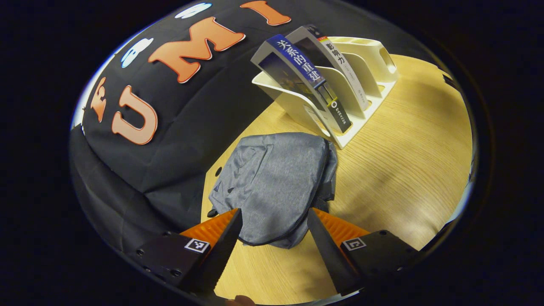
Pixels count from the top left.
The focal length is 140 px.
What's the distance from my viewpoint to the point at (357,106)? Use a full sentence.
Seen from the camera, the point at (357,106) lies at a depth of 8.3 inches.
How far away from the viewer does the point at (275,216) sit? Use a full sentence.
From where the picture was taken, the point at (275,216) is about 8.2 inches away.
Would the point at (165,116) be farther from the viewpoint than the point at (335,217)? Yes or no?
Yes.
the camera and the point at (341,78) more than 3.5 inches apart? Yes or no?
Yes.
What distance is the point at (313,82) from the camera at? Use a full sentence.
In camera coordinates, the point at (313,82) has a depth of 7.0 inches.
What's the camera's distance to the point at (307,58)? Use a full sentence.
The distance from the camera to the point at (307,58) is 5.9 inches.
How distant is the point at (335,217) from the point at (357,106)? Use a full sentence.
From the point at (357,106) to the point at (335,217) it is 9.0 inches.
